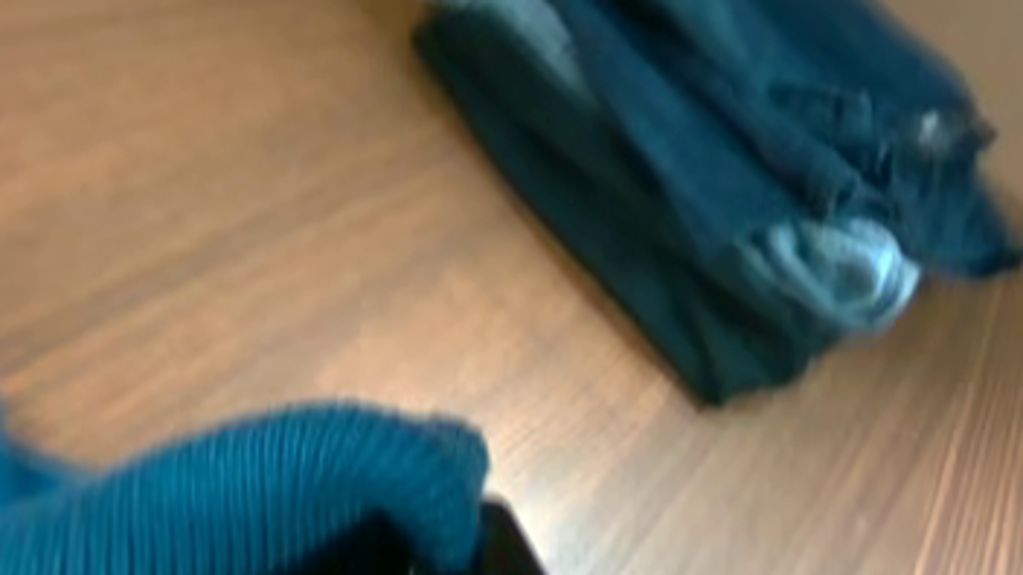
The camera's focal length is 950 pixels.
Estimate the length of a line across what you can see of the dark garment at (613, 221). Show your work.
True size: about 24.3 cm
Edges: (416, 39), (785, 381)
Size in the image = sqrt((785 - 416)^2 + (381 - 39)^2) = 503 px
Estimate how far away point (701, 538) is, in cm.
34.7
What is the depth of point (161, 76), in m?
0.396
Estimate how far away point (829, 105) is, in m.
0.413
